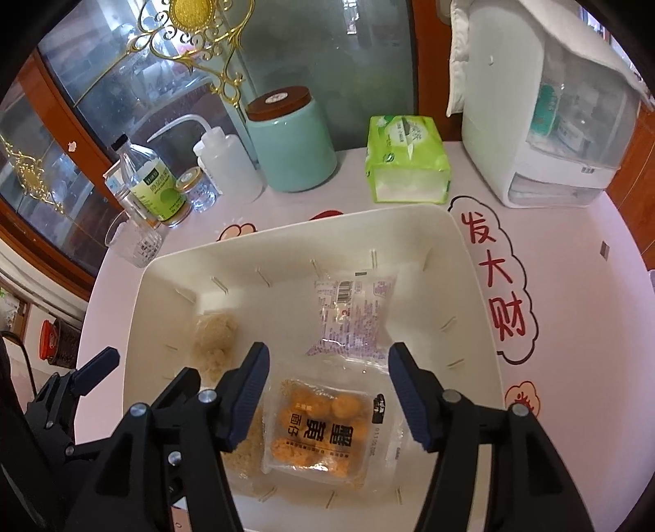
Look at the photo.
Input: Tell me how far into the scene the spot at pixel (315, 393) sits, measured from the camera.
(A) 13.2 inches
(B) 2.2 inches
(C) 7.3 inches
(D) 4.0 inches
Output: C
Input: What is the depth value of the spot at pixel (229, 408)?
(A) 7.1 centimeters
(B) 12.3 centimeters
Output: A
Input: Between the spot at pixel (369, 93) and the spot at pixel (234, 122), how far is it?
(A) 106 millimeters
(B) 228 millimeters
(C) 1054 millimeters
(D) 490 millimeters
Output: B
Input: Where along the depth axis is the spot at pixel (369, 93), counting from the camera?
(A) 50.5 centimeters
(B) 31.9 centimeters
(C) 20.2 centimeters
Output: B
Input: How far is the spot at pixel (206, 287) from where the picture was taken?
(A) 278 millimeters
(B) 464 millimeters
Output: A
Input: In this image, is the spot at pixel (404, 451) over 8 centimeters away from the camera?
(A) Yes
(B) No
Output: A
